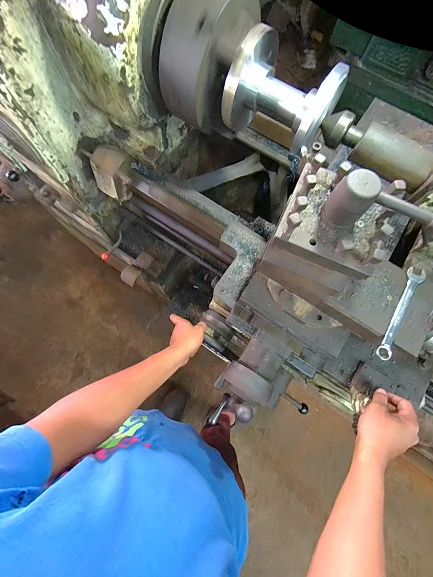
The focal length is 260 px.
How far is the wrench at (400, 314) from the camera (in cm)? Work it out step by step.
Opposite edges: (421, 269), (385, 361)
Actual span across the line of sight: about 17.0 cm
Apparent span = sqrt((421 - 385)^2 + (361 - 269)^2) = 99 px
Distance = focal length * actual span / apparent span = 260 * 17.0 / 99 = 44.6 cm
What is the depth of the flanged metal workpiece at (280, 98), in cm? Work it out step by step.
Opposite edges: (231, 63), (331, 113)
Actual span across the line of sight: about 20.8 cm
Apparent span = sqrt((331 - 231)^2 + (113 - 63)^2) = 112 px
Distance = focal length * actual span / apparent span = 260 * 20.8 / 112 = 48.3 cm
